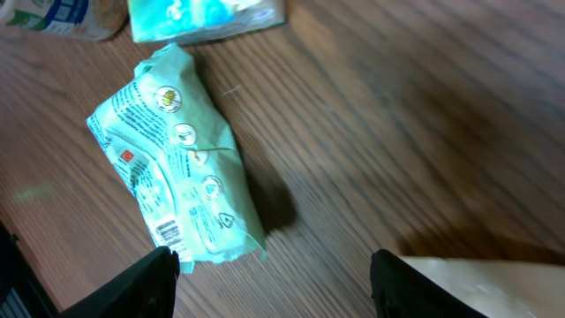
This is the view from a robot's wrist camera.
Could you tell me how far to the left or right the teal packet seen at (160, 128) is from the fingers?
A. 62 millimetres to the left B. 62 millimetres to the right
Answer: A
In the eye-in-hand camera, how far vertically is the teal packet seen at (160, 128) from the gripper's approach line?
A. 23 millimetres down B. 23 millimetres up
Answer: B
How far forward, along the gripper's axis, is the teal packet seen at (160, 128) from the tips of the jaws?
A. 69 millimetres B. 39 millimetres C. 122 millimetres D. 22 millimetres
Answer: A
